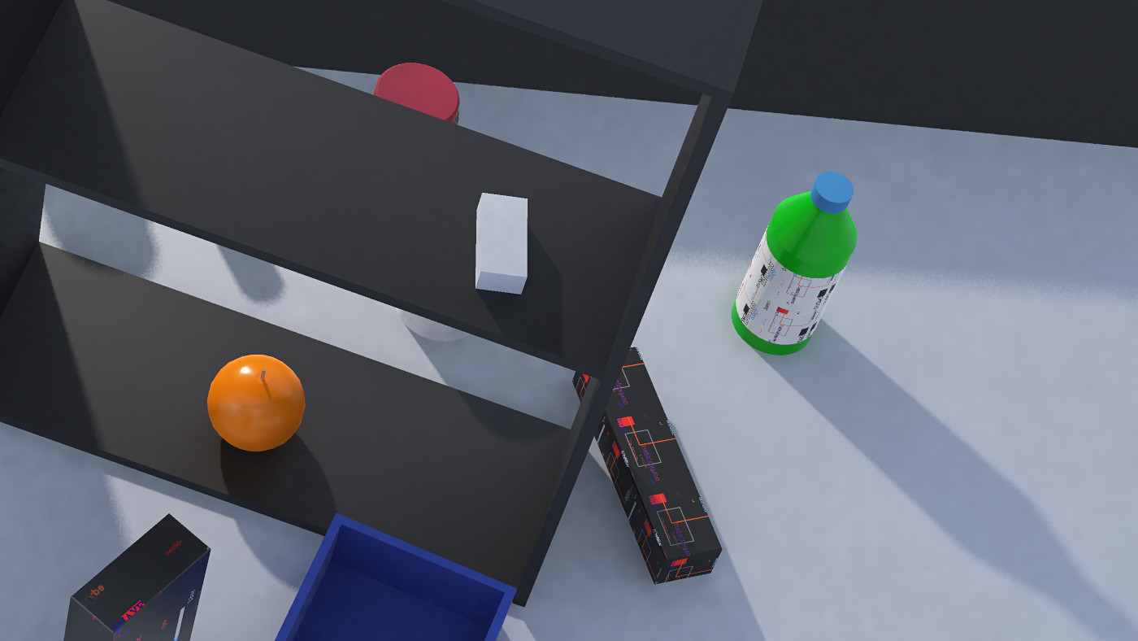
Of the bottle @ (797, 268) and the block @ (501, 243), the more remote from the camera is the bottle.
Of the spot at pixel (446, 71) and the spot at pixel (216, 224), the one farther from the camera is the spot at pixel (446, 71).
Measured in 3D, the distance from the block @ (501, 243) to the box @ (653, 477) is 1.1 ft.
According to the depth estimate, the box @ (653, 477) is 7.1 ft from the camera.
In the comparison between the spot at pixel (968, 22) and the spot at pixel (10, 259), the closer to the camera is the spot at pixel (10, 259).
